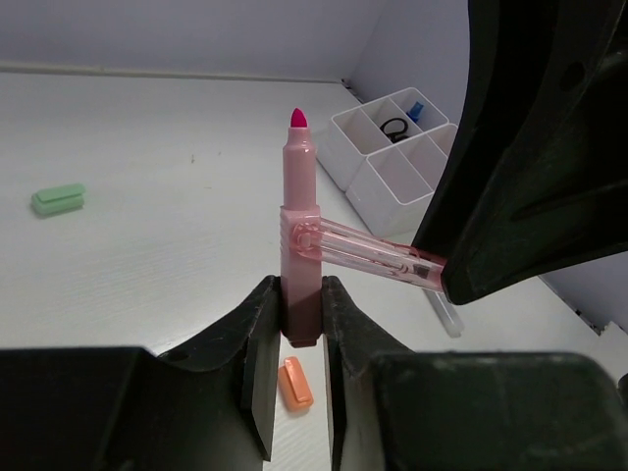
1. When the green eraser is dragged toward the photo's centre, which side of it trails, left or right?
Left.
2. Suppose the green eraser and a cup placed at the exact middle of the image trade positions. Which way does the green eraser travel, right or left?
Right.
